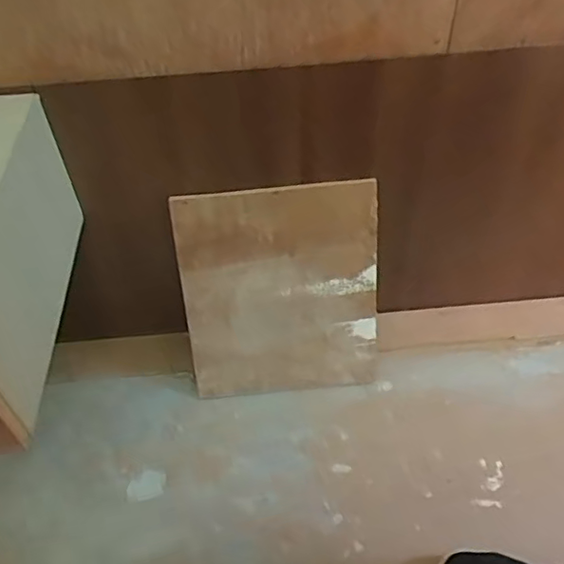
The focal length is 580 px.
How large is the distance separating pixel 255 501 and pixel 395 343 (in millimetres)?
368

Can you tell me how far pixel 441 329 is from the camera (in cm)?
104.9

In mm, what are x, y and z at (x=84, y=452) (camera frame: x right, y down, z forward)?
(-305, 264, 896)

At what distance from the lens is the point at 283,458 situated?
0.887m

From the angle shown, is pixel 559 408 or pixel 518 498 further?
pixel 559 408

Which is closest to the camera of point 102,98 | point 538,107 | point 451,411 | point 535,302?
point 102,98

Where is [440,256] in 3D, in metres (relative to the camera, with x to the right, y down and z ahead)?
(0.260, -0.041, 0.953)

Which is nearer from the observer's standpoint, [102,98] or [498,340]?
[102,98]

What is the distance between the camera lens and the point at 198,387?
3.128 feet

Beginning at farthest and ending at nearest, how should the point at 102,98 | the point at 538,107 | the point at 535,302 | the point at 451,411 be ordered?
the point at 535,302
the point at 451,411
the point at 538,107
the point at 102,98

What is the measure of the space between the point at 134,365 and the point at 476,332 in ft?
2.022

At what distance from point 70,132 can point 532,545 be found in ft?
2.690

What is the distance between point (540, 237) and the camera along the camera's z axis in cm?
95.6

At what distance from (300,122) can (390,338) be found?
45.5cm

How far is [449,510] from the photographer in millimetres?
841

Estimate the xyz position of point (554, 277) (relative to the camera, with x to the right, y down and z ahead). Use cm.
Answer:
(49.1, -0.8, 104.1)

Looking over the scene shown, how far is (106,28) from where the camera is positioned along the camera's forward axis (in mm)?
609

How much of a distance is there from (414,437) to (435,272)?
0.273 meters

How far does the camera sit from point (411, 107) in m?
0.755

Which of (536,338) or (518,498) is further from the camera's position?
(536,338)

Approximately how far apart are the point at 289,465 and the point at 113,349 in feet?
1.224

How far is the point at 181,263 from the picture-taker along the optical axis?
0.850 metres

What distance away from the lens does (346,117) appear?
750 millimetres
